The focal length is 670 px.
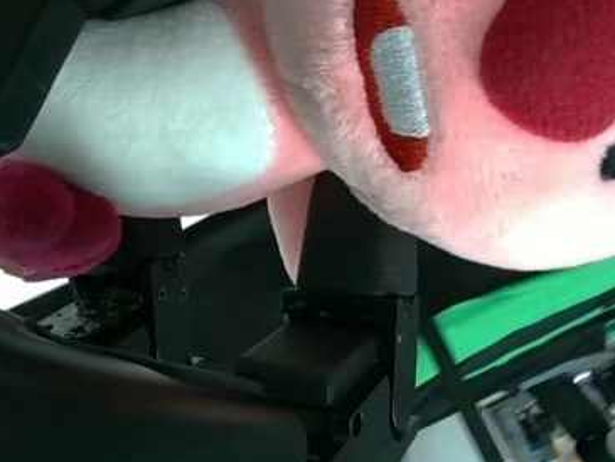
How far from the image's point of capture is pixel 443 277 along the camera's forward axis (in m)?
0.769

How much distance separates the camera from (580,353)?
4.400 feet

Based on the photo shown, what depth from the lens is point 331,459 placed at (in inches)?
4.41

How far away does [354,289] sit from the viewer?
0.481 ft

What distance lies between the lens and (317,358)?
0.128 metres

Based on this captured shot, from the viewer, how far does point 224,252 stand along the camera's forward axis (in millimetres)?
781
